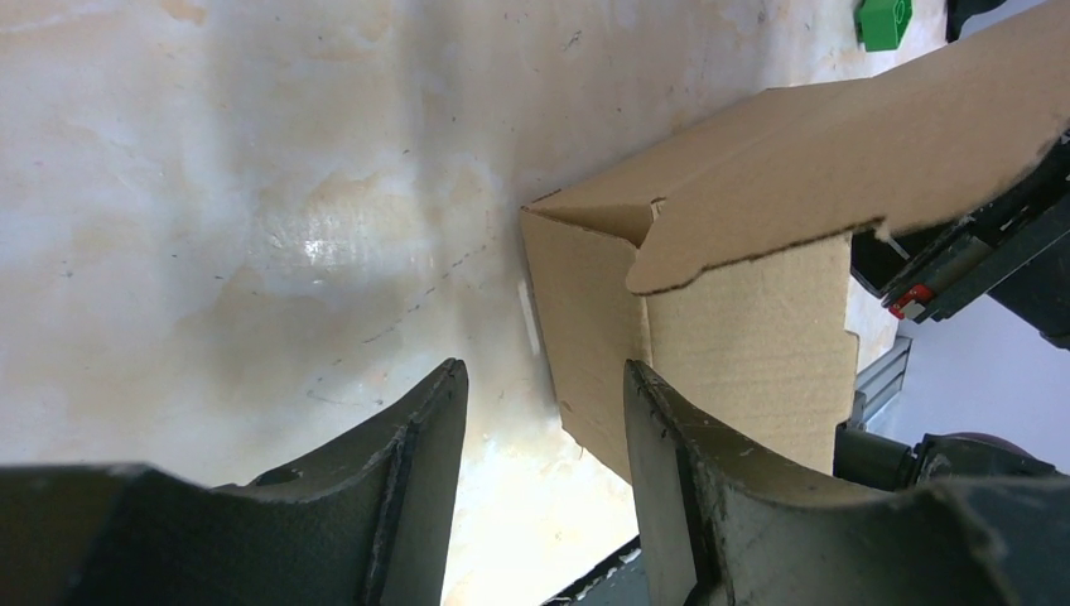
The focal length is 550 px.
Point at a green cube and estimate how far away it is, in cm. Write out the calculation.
Location: (882, 34)
Opposite edges: (858, 25), (907, 25)
Apparent span = 907 − 858 = 49 px
Physical span ≈ 3.2 cm
Depth = focal length × physical span ÷ apparent span = 550 × 3.2 ÷ 49 = 35.9 cm
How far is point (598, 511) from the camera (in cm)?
25.6
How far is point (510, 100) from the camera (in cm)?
16.9
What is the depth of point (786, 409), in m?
0.16
